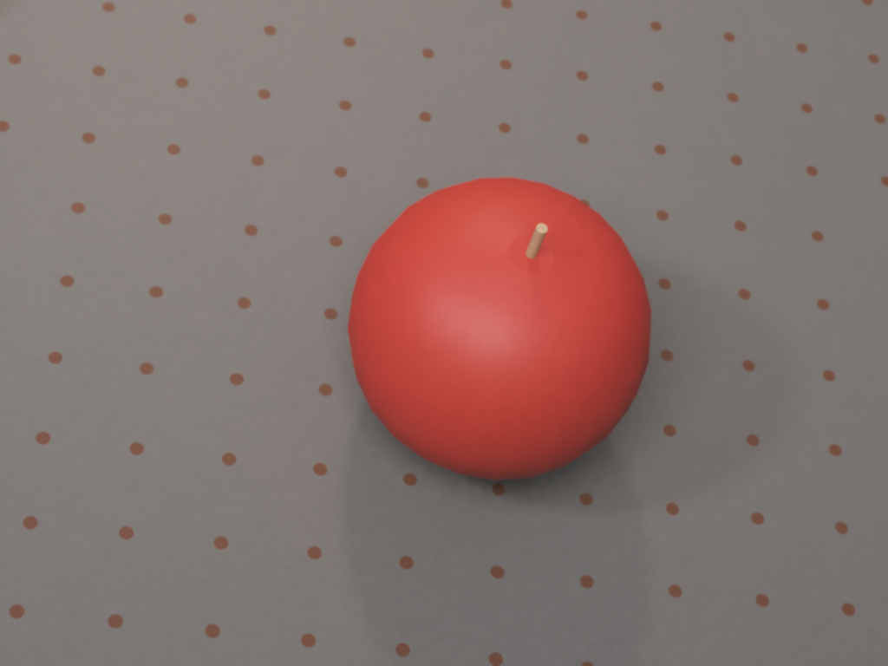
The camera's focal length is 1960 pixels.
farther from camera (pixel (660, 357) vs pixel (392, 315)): Pixel (660, 357).
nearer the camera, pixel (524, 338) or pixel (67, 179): Pixel (524, 338).
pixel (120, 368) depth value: 18.3in.
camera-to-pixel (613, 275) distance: 17.1in.
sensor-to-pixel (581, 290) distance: 16.8in.
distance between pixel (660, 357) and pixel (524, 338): 3.4in.
